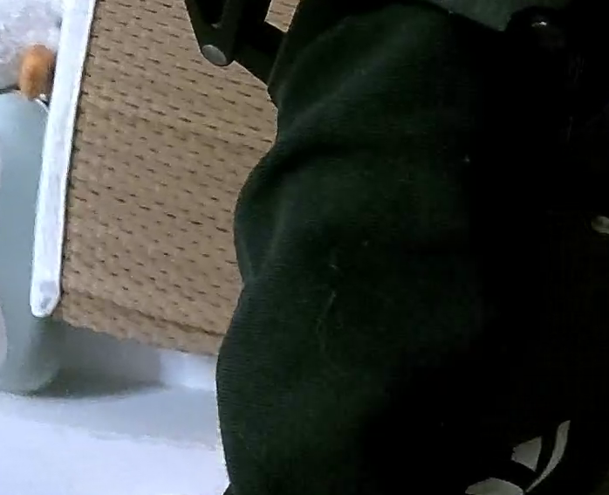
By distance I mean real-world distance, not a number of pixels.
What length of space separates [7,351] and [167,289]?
19.1cm

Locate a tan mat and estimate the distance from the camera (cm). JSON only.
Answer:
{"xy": [160, 193], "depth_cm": 51.6}

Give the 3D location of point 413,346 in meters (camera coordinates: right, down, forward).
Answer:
(0.015, 0.013, 0.087)

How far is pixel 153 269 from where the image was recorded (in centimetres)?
52.6

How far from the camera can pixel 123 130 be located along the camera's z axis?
505 mm

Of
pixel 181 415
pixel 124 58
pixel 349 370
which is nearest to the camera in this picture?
pixel 349 370

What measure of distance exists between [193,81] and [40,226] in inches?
6.91

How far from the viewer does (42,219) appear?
1.694ft

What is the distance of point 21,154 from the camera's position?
0.539 meters

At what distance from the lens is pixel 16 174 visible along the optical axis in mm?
541

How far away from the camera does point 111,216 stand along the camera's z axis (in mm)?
518

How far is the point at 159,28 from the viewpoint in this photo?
49.1 cm

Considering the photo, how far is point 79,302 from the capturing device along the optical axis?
1.747ft

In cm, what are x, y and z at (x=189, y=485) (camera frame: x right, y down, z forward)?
(-11.4, 23.0, 59.5)

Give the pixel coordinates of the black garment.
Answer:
[378, 280]

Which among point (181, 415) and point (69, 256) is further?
point (181, 415)

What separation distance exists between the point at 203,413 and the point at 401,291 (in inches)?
23.65

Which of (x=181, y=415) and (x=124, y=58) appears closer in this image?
(x=124, y=58)

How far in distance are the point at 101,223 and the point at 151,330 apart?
10.0 centimetres
